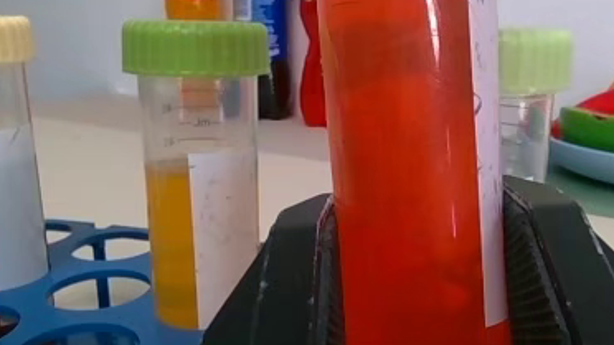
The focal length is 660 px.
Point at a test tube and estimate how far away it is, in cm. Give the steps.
Location: (197, 68)
Opposite edges: (195, 22), (195, 329)
Size in the image = 329 − 22 = 307 px
True size ≈ 7.9 cm
Depth = focal length × true size ÷ size in the image = 660 × 7.9 ÷ 307 = 17.0 cm
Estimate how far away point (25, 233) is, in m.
0.19
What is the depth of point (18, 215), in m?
0.19
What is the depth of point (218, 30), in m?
0.16
